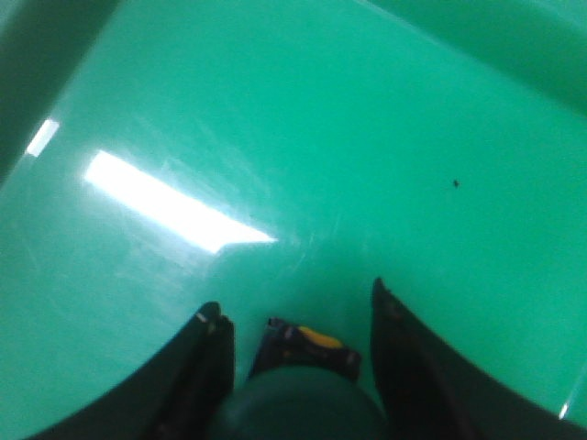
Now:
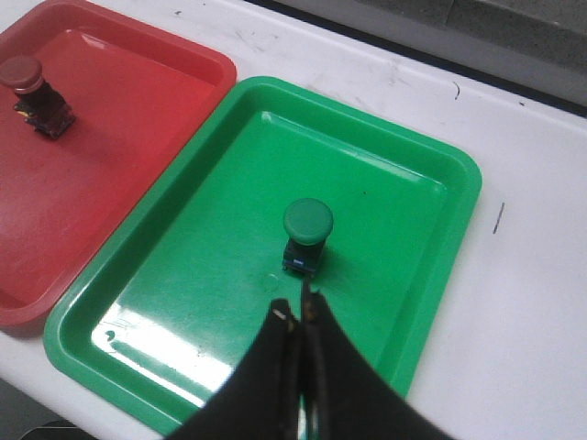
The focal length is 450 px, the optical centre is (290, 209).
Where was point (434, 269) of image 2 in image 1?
out of view
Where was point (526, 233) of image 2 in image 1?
out of view
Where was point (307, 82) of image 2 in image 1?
out of view
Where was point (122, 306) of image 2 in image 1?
out of view
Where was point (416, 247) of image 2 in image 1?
[559, 335]
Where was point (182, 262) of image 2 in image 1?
out of view
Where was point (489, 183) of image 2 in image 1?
out of view
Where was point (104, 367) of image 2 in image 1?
out of view
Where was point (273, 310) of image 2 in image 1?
on the gripper
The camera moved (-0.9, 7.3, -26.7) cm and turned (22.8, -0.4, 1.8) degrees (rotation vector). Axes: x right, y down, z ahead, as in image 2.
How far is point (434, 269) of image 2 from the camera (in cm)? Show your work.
Match in image 1: out of view, so can't triangulate
Depth by eye: about 36.7 cm
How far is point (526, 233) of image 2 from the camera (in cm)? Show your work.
Match in image 1: out of view, so can't triangulate
Depth by eye: about 42.0 cm
